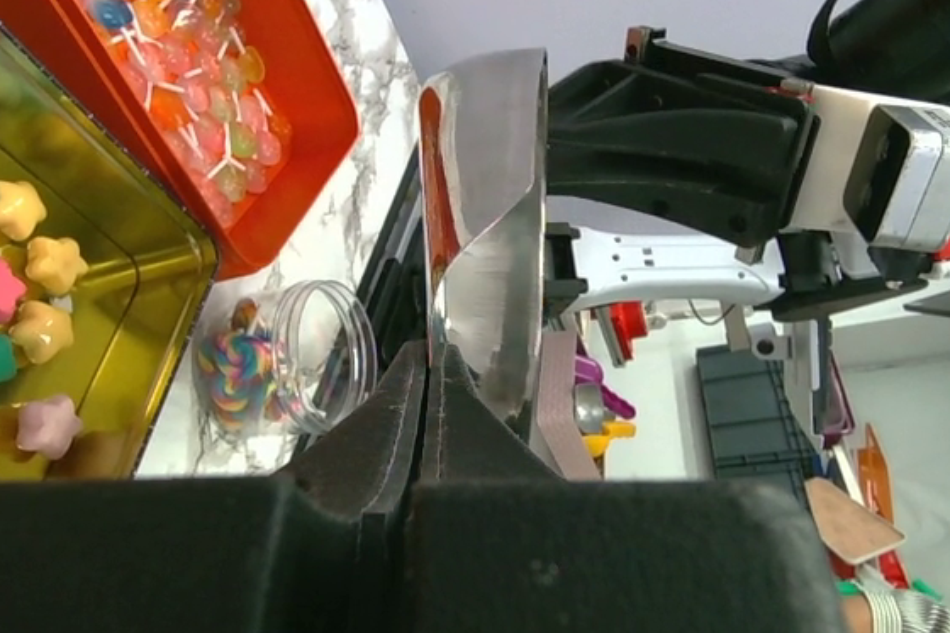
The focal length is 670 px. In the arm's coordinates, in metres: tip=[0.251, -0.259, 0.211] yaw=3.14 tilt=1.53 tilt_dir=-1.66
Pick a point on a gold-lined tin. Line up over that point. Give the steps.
Gold-lined tin: pixel (151, 258)
Spot straight below the gripper: (435, 354)
Gap right in the picture ≈ 0.047 m, after correcting for the viewing angle (in raw pixels, the point is left of the landing spot)
Gap up in the picture ≈ 0.107 m
Picture right, in the arm's axes = (cos(yaw), sin(yaw)) = (cos(3.14), sin(3.14)) = (-1.000, 0.002)
Picture up, in the arm's axes = (-sin(yaw), cos(yaw)) = (-0.002, -1.000)
Move = gap right × picture right + gap up × picture up = 0.047 × (-1.000, 0.002) + 0.107 × (-0.002, -1.000) = (-0.047, -0.107) m
New position = tip + move = (0.251, -0.259) + (-0.047, -0.107) = (0.204, -0.366) m
Distance to move = √((-0.047)² + (-0.107)²) = 0.117 m
Lined up before moving (within 0.02 m)? 0.117 ≥ 0.02, so no
